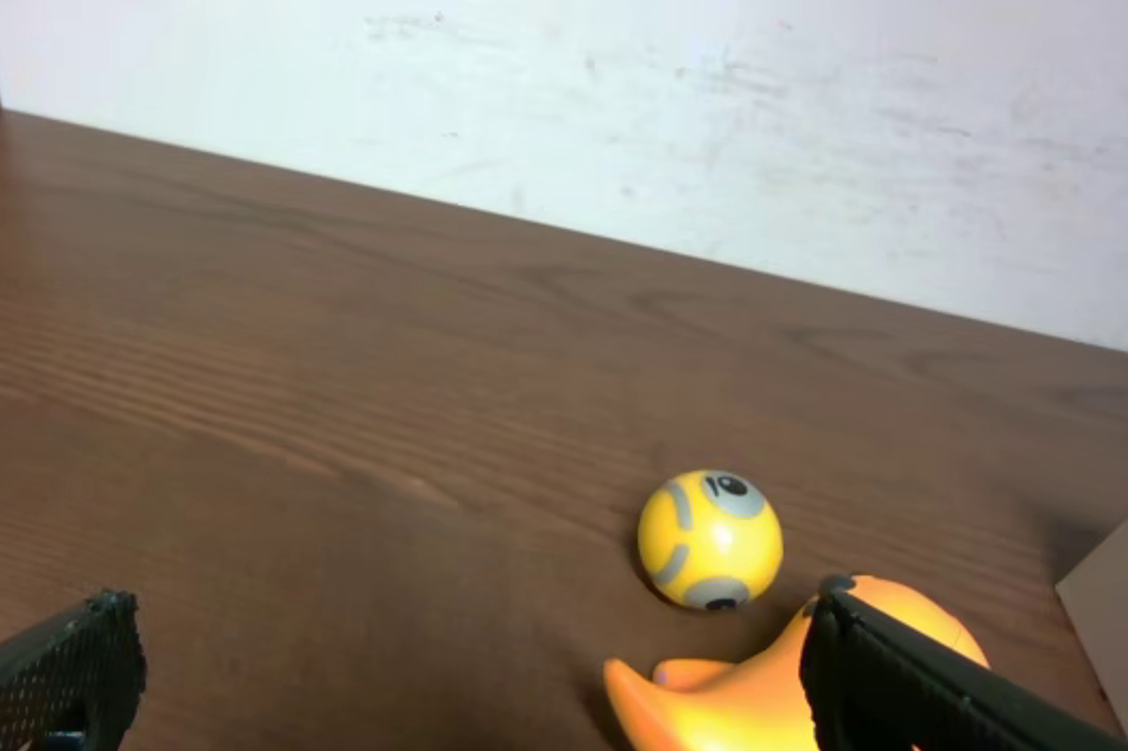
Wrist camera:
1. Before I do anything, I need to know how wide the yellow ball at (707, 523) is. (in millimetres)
56 millimetres
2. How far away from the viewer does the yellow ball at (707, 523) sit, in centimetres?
27.3 centimetres
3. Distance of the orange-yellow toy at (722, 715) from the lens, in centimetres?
20.2 centimetres
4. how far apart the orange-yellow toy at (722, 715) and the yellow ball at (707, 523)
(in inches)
3.3 inches
